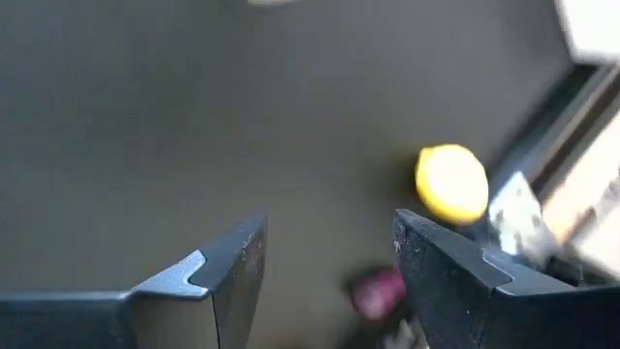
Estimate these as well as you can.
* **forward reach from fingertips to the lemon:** 133 mm.
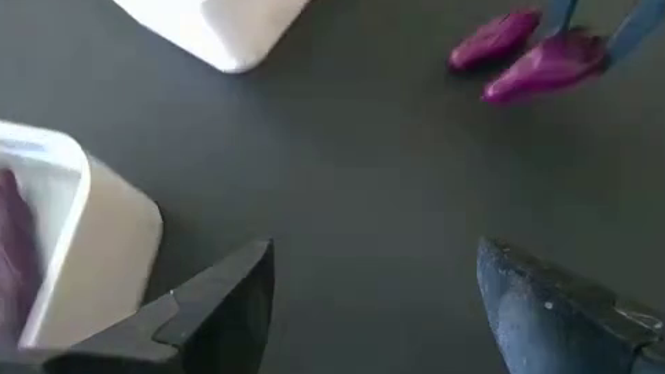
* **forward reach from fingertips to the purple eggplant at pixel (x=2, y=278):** 112 mm.
